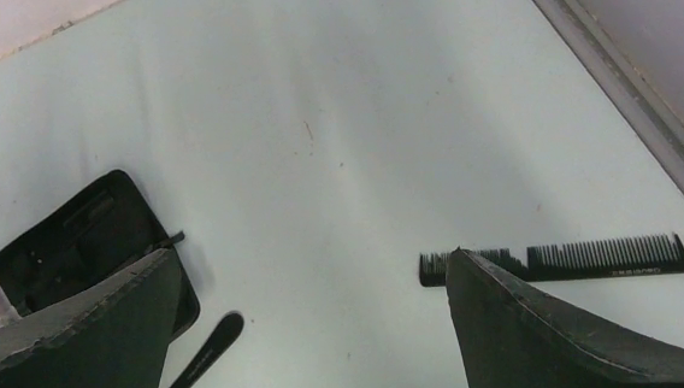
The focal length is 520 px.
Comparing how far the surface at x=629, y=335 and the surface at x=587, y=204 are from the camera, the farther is the surface at x=587, y=204.
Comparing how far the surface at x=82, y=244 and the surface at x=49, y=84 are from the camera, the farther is the surface at x=49, y=84.
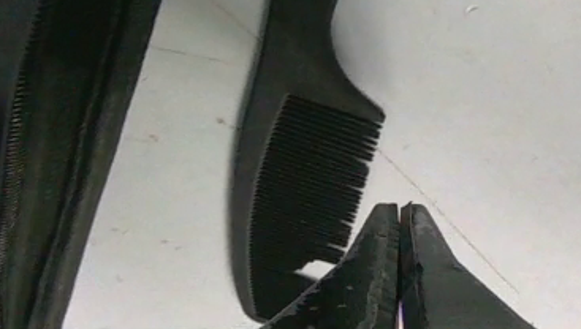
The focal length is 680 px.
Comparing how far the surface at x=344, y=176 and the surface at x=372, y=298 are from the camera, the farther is the surface at x=344, y=176.
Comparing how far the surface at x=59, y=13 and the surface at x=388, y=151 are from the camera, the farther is the surface at x=388, y=151.
